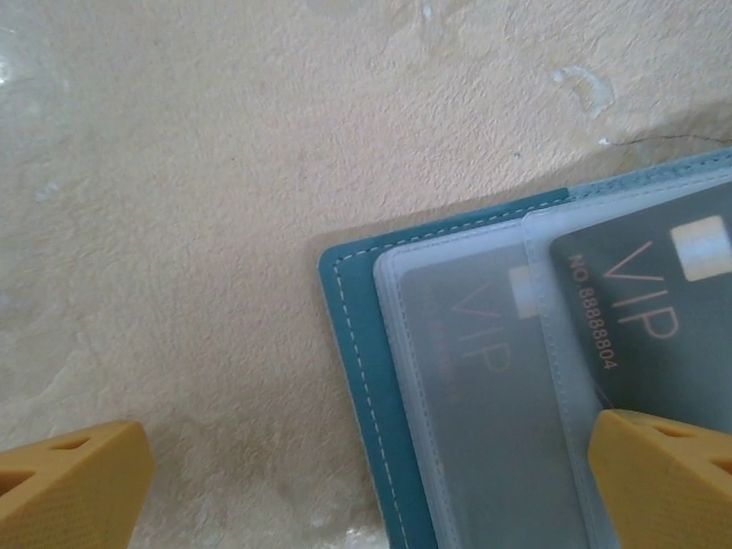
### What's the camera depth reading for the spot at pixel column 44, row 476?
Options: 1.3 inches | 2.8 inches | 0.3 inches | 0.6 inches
2.8 inches

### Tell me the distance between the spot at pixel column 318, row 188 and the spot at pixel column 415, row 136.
1.0 inches

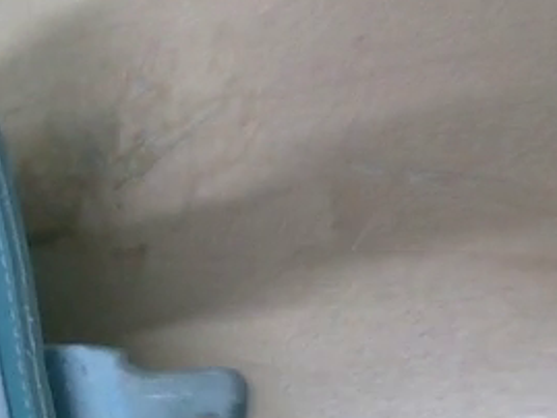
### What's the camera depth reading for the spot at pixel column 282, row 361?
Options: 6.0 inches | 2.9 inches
6.0 inches

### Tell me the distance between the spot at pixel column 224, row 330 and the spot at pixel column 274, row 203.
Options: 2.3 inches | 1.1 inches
1.1 inches

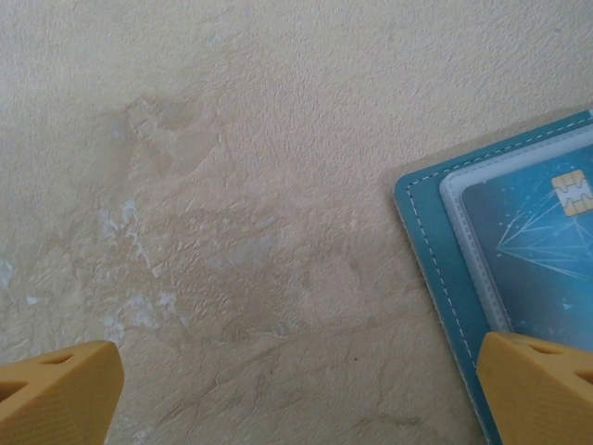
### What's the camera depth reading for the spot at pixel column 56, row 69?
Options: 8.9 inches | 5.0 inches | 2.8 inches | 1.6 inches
5.0 inches

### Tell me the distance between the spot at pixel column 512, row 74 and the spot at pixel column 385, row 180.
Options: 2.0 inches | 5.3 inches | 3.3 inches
2.0 inches

